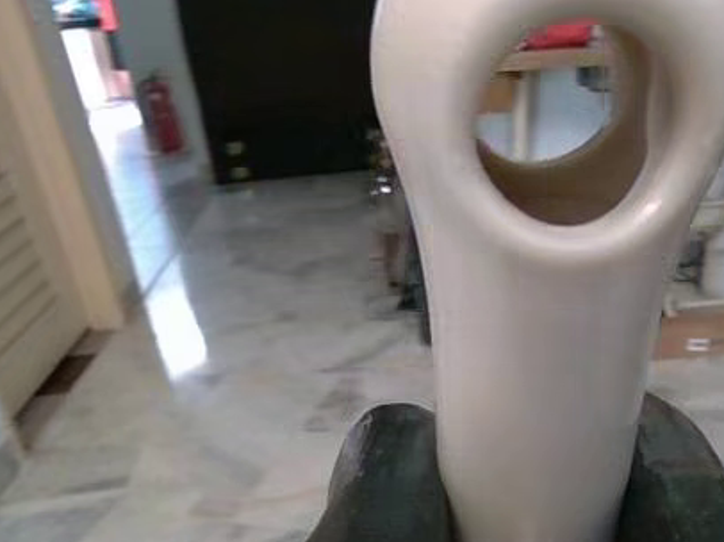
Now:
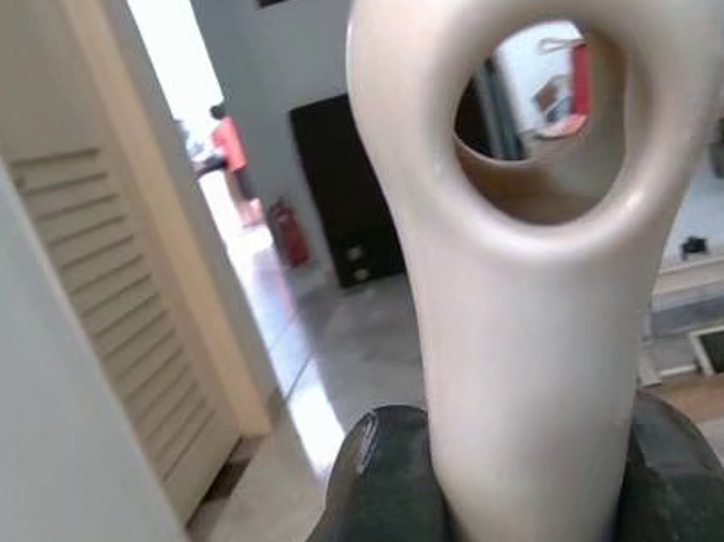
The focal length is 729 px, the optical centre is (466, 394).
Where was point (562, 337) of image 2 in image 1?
moved
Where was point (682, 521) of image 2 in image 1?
on the gripper
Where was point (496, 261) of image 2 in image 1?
moved
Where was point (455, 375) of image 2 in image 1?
moved
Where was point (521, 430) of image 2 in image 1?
moved
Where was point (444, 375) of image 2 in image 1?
moved
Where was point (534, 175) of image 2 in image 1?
on the gripper
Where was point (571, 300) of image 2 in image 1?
moved
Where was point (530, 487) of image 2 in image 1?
moved
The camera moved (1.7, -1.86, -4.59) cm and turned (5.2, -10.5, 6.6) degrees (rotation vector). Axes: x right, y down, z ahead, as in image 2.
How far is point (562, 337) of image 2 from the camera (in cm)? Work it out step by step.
Match in image 1: it moved, so can't triangulate
Depth by eye: about 6.3 cm
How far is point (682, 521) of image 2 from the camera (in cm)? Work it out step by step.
Match in image 1: it moves with the camera, so can't triangulate
Depth by eye: about 6.9 cm
